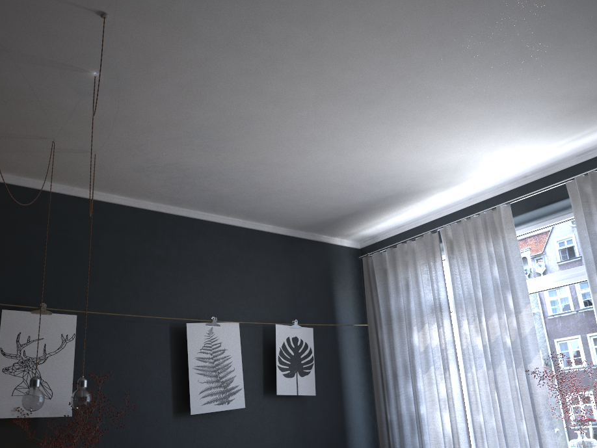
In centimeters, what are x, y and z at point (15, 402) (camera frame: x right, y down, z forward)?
(-169, 107, 343)

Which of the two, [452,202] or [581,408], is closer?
[581,408]

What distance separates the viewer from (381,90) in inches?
126

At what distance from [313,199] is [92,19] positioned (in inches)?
96.7

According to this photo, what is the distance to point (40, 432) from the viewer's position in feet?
11.7

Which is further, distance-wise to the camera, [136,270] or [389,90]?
[136,270]

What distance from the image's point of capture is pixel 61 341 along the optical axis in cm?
371

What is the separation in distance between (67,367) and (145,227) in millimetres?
1204

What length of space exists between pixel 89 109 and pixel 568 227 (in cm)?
348

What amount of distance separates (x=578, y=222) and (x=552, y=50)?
145 cm

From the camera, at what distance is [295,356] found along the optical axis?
4.81 m

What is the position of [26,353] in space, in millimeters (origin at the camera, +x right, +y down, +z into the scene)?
(-1688, 803, 3559)

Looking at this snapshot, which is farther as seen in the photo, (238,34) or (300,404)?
(300,404)

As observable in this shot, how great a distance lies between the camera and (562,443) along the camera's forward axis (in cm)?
414

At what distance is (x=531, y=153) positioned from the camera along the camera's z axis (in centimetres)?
409

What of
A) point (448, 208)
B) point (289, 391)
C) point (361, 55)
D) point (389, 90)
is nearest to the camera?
point (361, 55)

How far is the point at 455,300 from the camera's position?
4557 millimetres

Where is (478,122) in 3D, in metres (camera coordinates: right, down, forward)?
(1.12, -0.63, 3.62)

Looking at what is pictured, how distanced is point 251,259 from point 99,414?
177 cm

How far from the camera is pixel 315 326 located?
5.19m

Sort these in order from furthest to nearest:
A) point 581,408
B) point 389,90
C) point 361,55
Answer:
point 581,408 → point 389,90 → point 361,55

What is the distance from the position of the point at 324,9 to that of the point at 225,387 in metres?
2.89

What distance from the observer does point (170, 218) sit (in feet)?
15.1
